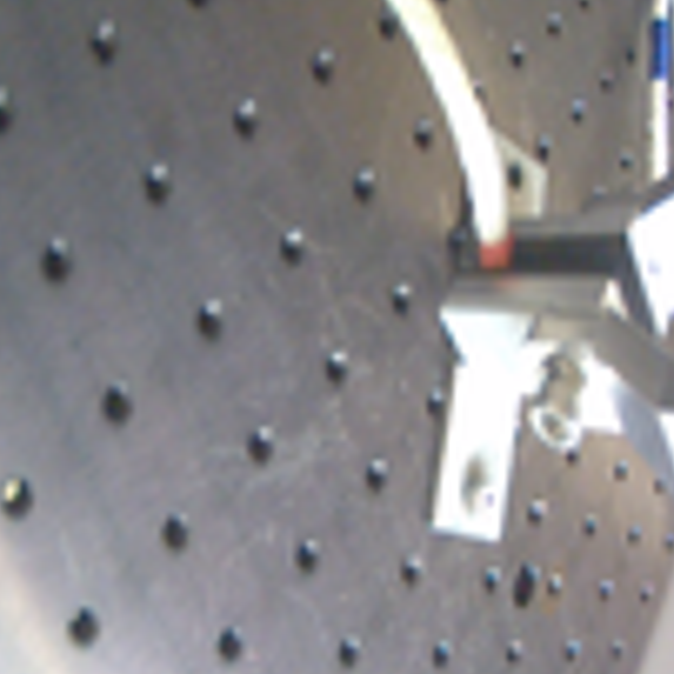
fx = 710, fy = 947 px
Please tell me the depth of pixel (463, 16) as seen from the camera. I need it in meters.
That's 0.206 m.

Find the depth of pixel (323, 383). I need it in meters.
Close to 0.173 m.

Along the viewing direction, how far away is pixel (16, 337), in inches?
Roughly 5.1 in from the viewpoint.

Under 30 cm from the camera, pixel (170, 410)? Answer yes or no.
Yes.

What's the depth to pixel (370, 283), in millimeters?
The camera is 182 mm from pixel (370, 283).

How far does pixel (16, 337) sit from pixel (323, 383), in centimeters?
I get 7.4 cm.

